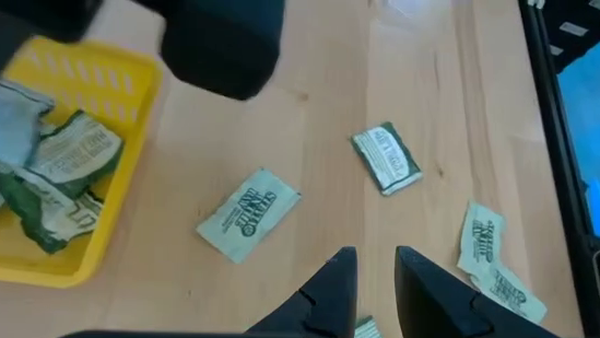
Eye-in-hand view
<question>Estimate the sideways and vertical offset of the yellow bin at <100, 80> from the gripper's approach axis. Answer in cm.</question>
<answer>In gripper coordinates, pointing the fingers straight at the yellow bin at <100, 80> calls for a shift of 13.4 cm to the left and 5.2 cm up.</answer>
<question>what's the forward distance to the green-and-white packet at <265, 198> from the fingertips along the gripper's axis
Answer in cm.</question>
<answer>I'd say 11.7 cm.</answer>
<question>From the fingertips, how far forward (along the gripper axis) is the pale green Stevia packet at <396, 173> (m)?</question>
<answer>Close to 0.160 m.</answer>
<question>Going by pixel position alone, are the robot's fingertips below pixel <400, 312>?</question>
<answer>No.</answer>
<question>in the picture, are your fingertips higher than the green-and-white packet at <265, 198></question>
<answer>No.</answer>
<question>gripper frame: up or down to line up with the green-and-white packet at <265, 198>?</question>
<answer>For pointing at the green-and-white packet at <265, 198>, the required vertical shift in the tool frame is down.</answer>
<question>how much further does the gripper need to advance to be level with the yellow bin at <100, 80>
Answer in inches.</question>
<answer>That'd be 3.9 in.</answer>
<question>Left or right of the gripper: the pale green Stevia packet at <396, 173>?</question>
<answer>It's right for the pale green Stevia packet at <396, 173>.</answer>
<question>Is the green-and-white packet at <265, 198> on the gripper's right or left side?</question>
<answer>Left, I think.</answer>
